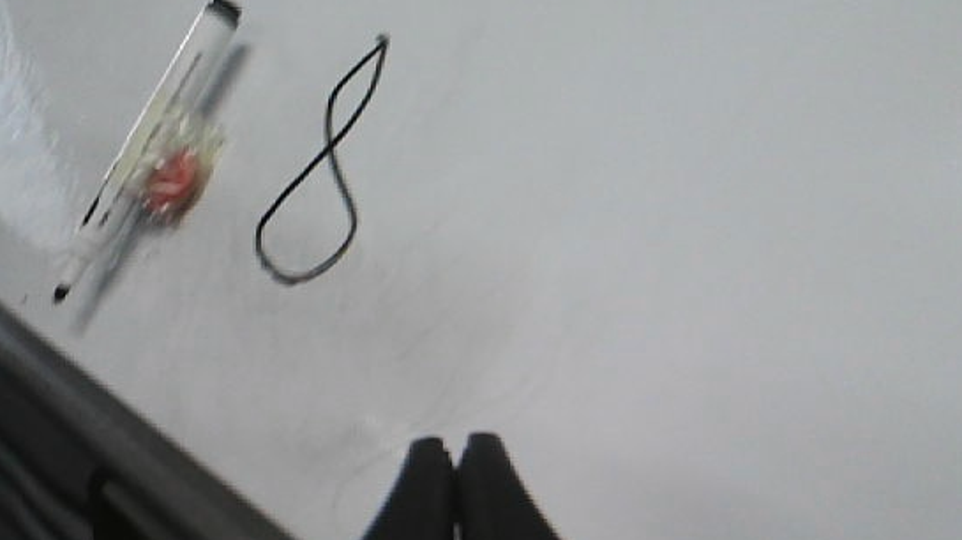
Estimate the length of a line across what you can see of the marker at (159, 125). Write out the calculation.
True span: about 15.2 cm
Edge pixels: (58, 300), (231, 2)
Apparent span = sqrt((231 - 58)^2 + (300 - 2)^2) = 345 px
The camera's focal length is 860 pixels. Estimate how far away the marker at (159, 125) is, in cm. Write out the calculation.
Distance = focal length * true span / apparent span = 860 * 15.2 / 345 = 37.9 cm
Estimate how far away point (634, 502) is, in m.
0.227
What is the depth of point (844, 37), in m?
0.242
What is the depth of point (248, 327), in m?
0.322
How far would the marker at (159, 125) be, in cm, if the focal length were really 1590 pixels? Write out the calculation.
Distance = focal length * true span / apparent span = 1590 * 15.2 / 345 = 70.1 cm
